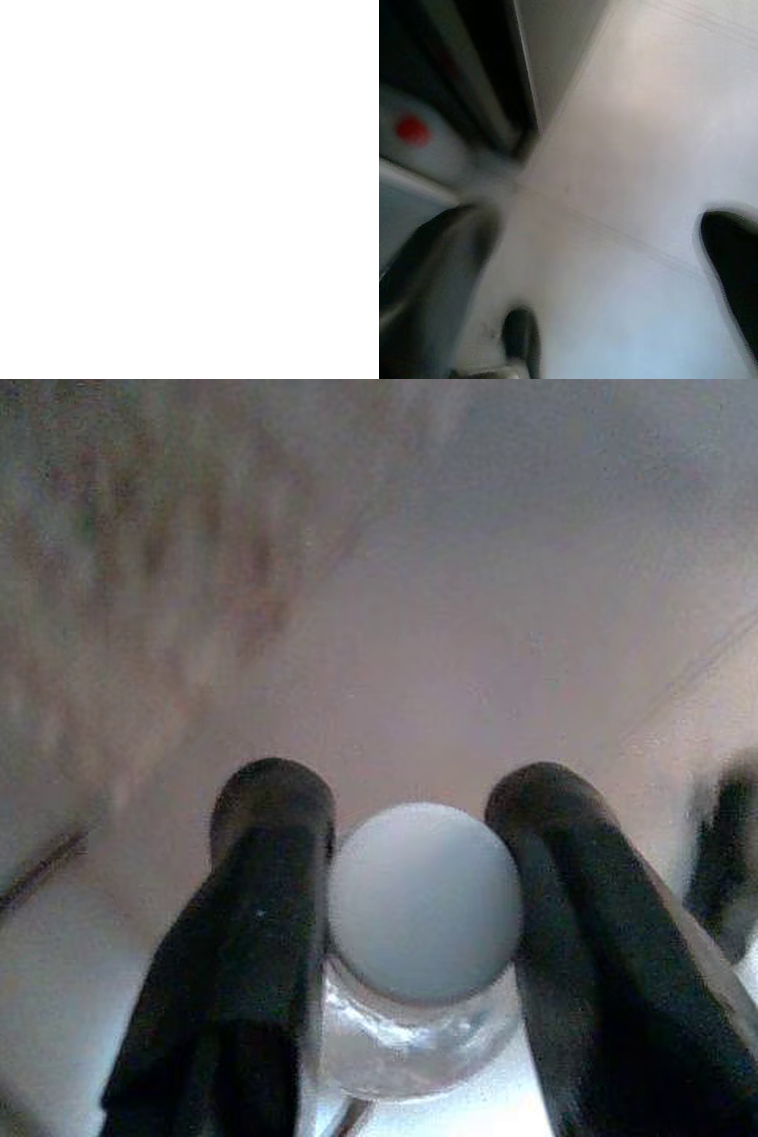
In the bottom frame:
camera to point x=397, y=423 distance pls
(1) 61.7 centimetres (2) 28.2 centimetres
1
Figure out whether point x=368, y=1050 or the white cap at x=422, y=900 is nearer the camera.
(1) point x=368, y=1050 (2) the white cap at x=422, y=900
2
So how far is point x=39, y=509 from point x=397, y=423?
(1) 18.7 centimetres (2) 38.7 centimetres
2
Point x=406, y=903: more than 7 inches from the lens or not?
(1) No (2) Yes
1
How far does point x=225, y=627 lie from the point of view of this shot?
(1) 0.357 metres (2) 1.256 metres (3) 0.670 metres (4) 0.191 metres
3
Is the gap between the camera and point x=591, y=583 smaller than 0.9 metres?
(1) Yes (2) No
1
